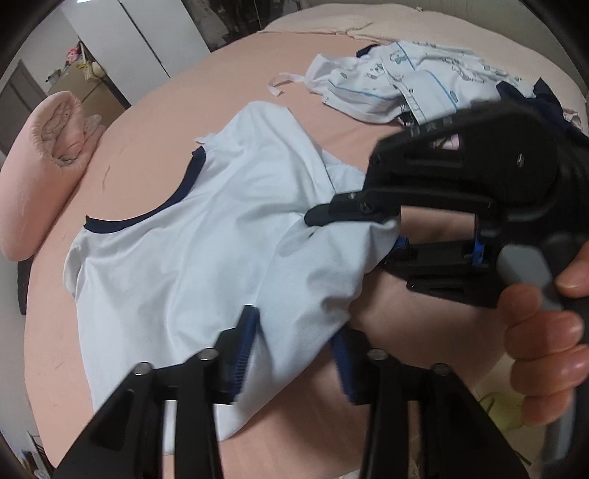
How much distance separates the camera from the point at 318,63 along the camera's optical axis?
23.5 cm

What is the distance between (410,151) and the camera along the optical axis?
77 mm

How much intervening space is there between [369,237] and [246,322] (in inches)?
2.96

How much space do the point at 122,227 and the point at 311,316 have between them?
21.6 cm

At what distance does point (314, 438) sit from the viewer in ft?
0.36

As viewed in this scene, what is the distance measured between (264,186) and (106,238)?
181 millimetres

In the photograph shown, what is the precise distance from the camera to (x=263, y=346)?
111mm

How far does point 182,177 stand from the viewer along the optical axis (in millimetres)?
257

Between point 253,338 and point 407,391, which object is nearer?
point 407,391

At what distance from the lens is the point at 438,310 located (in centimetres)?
12.1

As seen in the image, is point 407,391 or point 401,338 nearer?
point 407,391

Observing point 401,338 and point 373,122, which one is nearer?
point 401,338

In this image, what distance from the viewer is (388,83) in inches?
6.88

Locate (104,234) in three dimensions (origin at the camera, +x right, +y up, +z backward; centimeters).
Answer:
(-20.2, 2.0, -18.3)

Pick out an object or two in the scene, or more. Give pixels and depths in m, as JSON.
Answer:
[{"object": "pink bed", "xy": [147, 122], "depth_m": 0.467}]

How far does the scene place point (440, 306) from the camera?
12.2 centimetres

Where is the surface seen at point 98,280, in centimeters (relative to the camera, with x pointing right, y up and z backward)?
(-19.1, -2.7, -16.1)

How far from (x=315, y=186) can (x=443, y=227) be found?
0.336 feet
